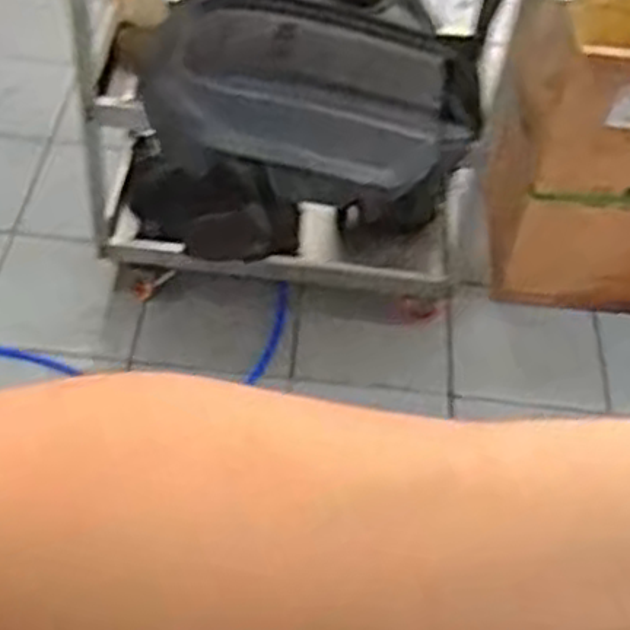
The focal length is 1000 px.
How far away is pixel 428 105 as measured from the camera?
1.73m

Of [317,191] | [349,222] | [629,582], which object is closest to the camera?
[629,582]

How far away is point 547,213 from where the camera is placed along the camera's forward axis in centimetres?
197.5

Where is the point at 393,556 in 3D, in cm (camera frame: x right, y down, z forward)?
(1.6, 5.0, 20.8)

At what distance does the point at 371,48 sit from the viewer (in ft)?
5.80

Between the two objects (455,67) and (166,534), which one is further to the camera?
(455,67)

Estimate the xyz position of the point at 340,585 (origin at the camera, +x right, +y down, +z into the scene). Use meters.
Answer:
(0.005, 0.058, 0.214)

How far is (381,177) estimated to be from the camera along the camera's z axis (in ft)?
5.15

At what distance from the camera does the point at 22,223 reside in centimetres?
224.1

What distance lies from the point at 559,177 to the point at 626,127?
5.88 inches

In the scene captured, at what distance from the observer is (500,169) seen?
1980mm

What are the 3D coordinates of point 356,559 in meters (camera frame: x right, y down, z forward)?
(0.009, 0.052, 0.213)

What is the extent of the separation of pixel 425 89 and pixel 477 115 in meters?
0.16

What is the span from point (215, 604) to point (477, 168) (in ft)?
6.02

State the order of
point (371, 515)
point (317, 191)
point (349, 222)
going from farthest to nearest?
point (349, 222) → point (317, 191) → point (371, 515)

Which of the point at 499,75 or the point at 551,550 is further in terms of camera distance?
the point at 499,75

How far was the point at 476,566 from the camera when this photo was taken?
7.88 inches

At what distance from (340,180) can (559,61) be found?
0.53 meters

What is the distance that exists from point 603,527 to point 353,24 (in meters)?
1.79

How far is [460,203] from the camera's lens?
203.7cm

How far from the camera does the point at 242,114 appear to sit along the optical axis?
164.7cm

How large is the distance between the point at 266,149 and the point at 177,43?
0.33 meters

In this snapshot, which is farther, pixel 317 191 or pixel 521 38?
pixel 521 38
